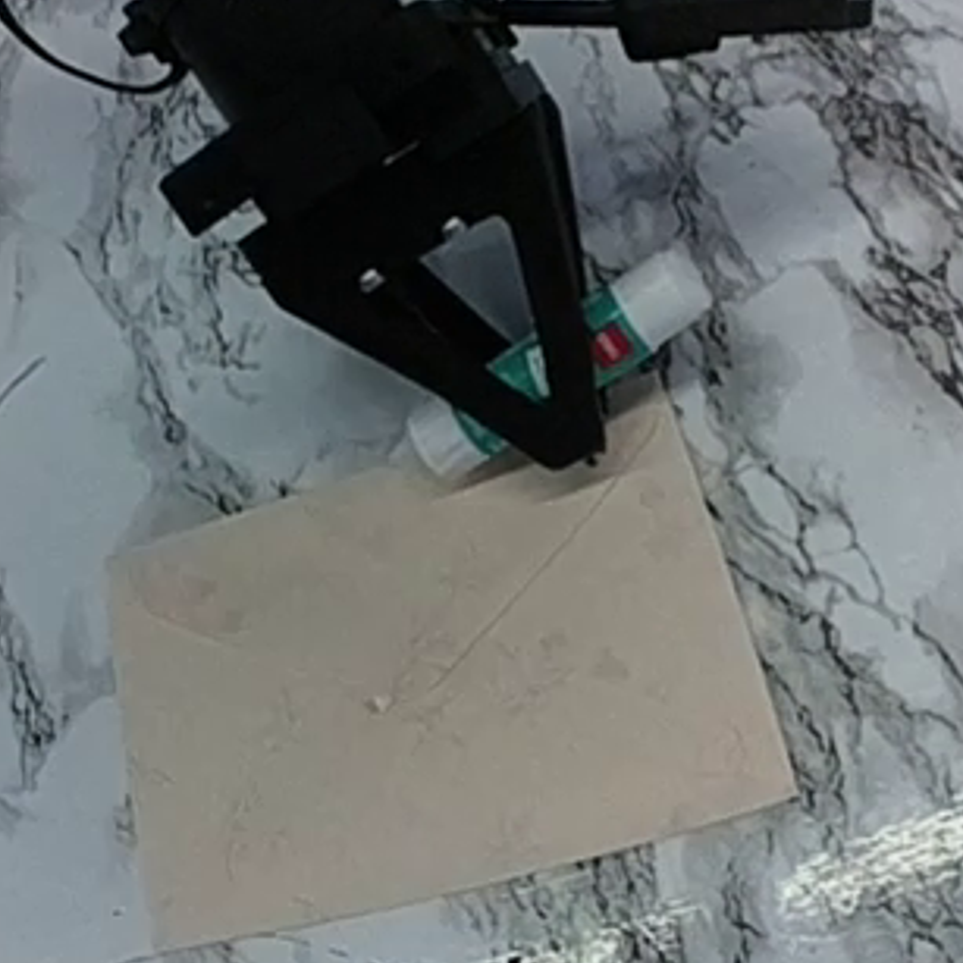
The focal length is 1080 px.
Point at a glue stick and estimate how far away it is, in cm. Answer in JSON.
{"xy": [663, 299], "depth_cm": 23.8}
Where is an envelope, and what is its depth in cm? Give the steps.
Position in the image: (406, 685)
Endpoints: (132, 772), (733, 589)
Span in pixels = sqrt((733 - 132)^2 + (772 - 589)^2) = 628 px
True span: about 16.0 cm
Depth = focal length * true span / span in pixels = 1080 * 16.0 / 628 = 27.5 cm
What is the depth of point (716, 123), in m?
0.29
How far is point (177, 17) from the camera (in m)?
0.21
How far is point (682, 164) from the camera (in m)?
0.29
